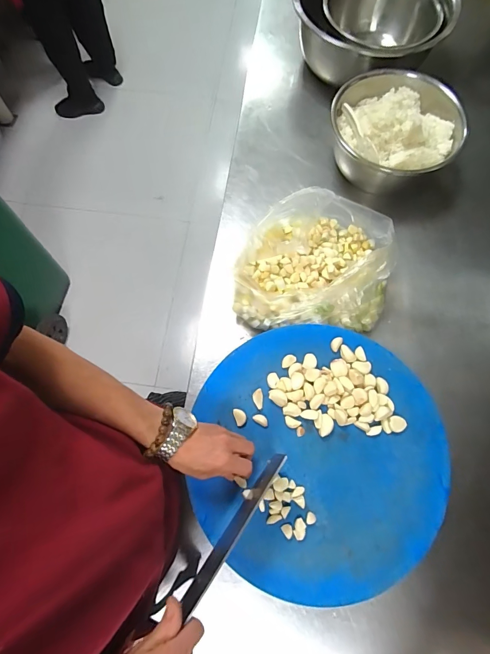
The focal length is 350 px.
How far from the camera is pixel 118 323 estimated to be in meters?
1.720

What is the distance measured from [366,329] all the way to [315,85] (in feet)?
2.169

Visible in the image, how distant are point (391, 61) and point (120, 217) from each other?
4.476 feet

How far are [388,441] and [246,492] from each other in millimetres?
236

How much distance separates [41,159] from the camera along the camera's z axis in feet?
6.453

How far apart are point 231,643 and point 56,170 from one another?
2271 millimetres

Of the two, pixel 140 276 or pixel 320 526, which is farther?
pixel 140 276

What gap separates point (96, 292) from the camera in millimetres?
1738

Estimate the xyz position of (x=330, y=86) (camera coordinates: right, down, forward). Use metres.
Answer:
(0.208, -0.586, 0.854)

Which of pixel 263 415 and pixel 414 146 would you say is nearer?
pixel 263 415

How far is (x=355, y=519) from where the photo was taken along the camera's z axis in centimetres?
51.2

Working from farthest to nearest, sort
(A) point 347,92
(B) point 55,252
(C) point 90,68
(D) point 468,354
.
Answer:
(C) point 90,68 → (B) point 55,252 → (A) point 347,92 → (D) point 468,354

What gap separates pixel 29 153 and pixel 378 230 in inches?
82.52

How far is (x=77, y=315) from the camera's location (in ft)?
5.522

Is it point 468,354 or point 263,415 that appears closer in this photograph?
point 263,415

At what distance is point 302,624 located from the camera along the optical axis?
20.73 inches

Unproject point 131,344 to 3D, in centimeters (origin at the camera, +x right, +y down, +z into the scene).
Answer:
(-55.3, 8.5, 169.2)

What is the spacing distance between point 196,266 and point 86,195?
33.72 inches

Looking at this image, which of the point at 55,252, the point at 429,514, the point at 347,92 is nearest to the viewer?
the point at 429,514

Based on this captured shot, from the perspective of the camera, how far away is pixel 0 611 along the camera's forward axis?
21.5 cm

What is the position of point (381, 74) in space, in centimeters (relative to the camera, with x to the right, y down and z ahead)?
(28.6, -52.9, 73.6)

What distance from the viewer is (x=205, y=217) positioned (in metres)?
1.759

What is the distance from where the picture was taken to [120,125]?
1938 millimetres
